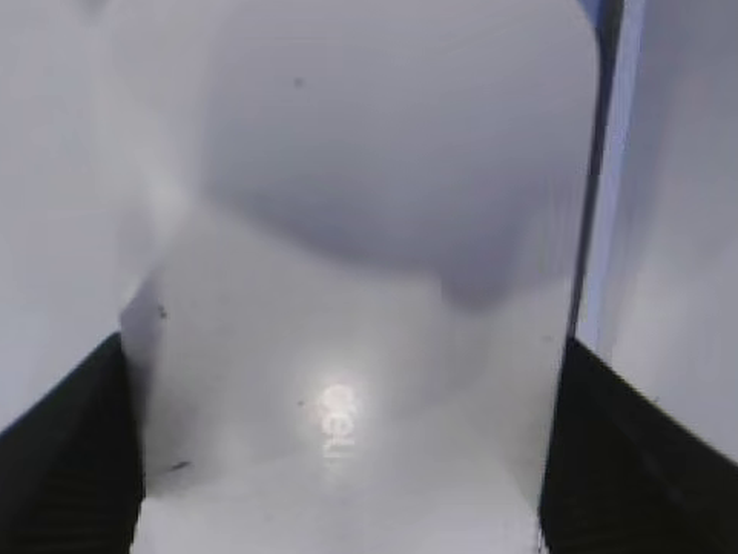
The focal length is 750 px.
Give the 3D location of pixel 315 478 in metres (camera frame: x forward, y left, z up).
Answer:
(0.121, 0.009, -0.032)

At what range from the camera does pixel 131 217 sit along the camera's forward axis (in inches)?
3.98

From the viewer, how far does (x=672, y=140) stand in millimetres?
170

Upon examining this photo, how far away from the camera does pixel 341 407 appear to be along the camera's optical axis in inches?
4.53

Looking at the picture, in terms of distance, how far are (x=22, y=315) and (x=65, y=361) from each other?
14mm

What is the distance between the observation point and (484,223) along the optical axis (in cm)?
10.5

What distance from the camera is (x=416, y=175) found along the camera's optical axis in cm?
10.2

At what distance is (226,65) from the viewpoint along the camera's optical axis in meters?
0.095

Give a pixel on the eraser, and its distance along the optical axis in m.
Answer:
(358, 187), 0.102 m

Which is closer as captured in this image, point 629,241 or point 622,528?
point 622,528

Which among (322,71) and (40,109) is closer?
(322,71)

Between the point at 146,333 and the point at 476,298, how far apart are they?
47 millimetres

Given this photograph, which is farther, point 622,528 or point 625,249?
point 625,249

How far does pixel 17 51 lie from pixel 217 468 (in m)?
0.086

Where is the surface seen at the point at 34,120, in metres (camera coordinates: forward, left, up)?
(0.144, 0.065, 0.031)

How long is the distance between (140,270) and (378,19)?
47 millimetres

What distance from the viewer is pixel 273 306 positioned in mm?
107

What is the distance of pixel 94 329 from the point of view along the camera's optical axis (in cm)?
16.7
